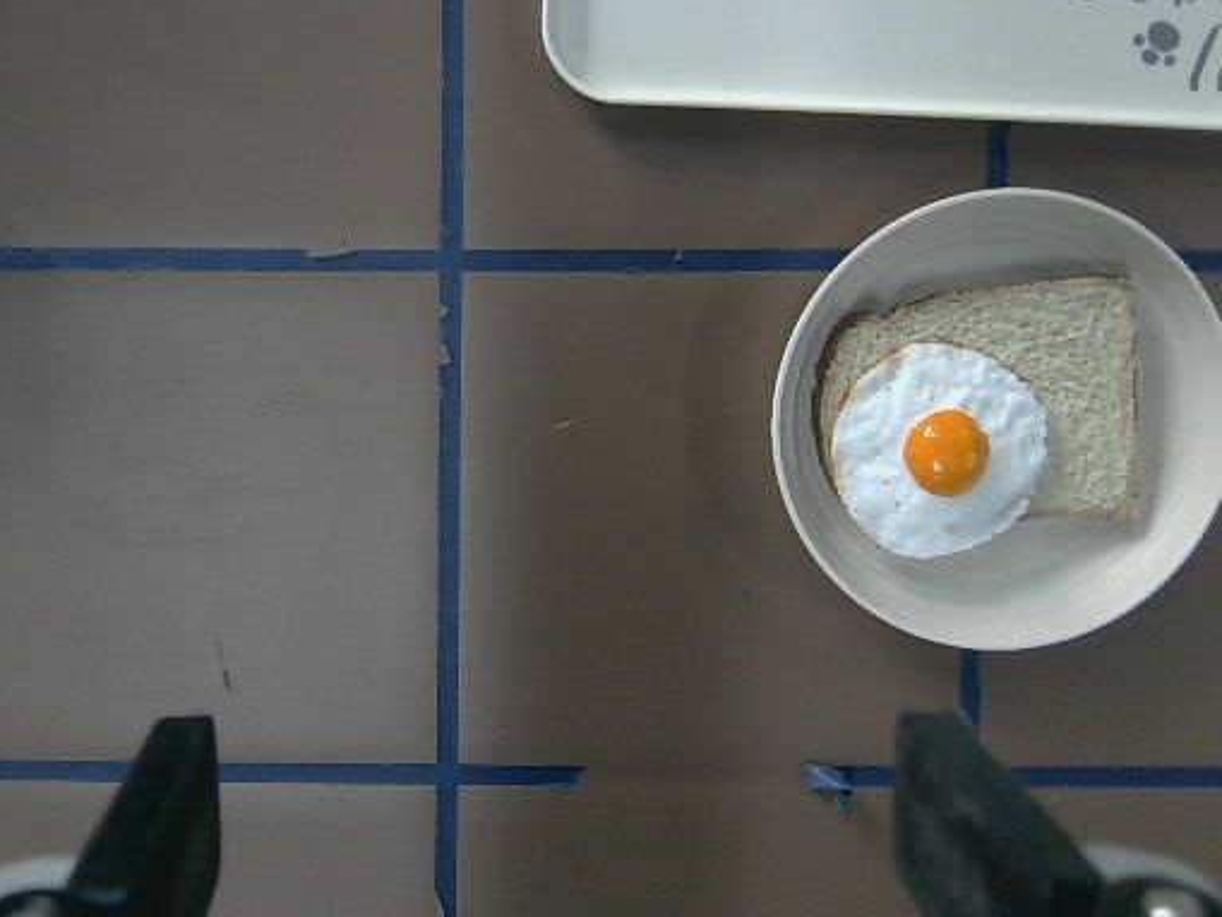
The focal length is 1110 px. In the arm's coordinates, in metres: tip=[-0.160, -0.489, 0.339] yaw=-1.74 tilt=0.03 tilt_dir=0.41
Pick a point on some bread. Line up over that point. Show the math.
Bread: pixel (1064, 334)
Going straight down, the gripper lands at: (500, 409)
Gap right in the picture: about 0.243 m
Gap up in the picture: about 0.032 m
Picture right, in the arm's axes = (cos(yaw), sin(yaw)) = (cos(-1.74), sin(-1.74)) = (-0.168, -0.986)
Picture up, in the arm's axes = (-sin(yaw), cos(yaw)) = (0.986, -0.168)
Move = gap right * picture right + gap up * picture up = 0.243 * (-0.168, -0.986) + 0.032 * (0.986, -0.168) = (-0.009, -0.245) m
Goal = tip + move = (-0.160, -0.489) + (-0.009, -0.245) = (-0.169, -0.734) m
Length of the move = sqrt((-0.009)^2 + (-0.245)^2) = 0.245 m
Lined up already (within 0.02 m)? 0.245 >= 0.02, so no
